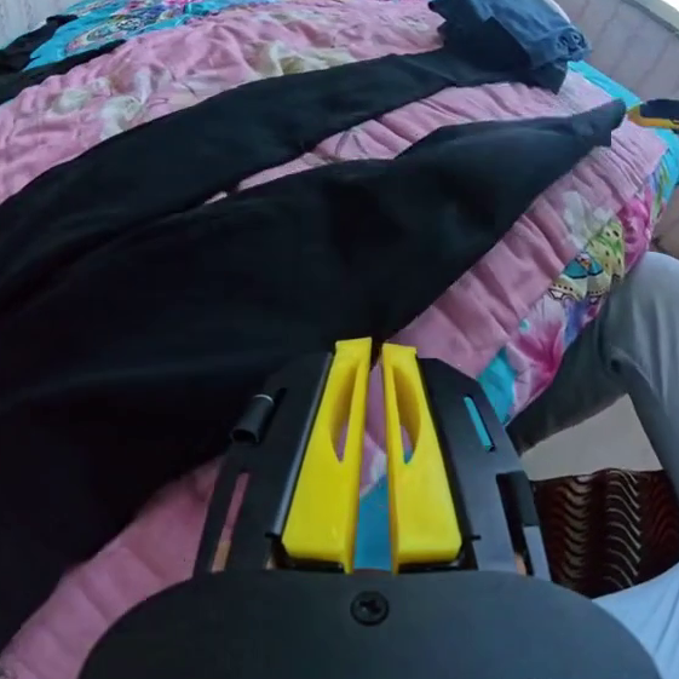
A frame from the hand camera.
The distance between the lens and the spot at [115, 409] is twenty centimetres.
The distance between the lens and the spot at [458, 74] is forty-seven centimetres.
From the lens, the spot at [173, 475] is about twenty-one centimetres away.
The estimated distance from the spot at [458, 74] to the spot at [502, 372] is fifty-four centimetres.
